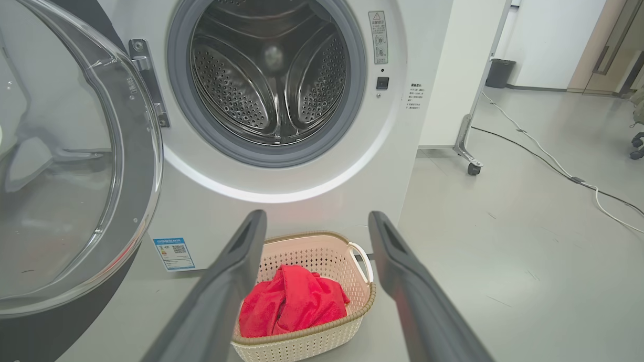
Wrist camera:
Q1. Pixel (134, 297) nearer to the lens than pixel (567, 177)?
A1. yes

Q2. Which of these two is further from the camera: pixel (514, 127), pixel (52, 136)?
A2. pixel (514, 127)

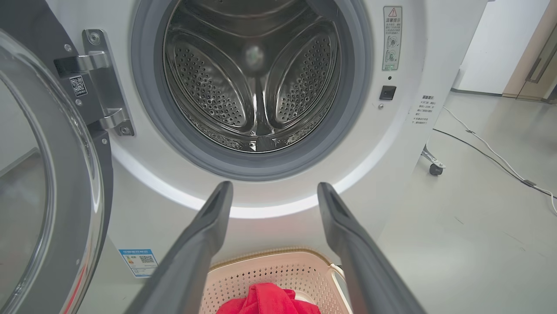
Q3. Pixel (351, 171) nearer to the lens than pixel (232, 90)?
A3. yes

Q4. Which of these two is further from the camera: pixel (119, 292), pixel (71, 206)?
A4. pixel (119, 292)

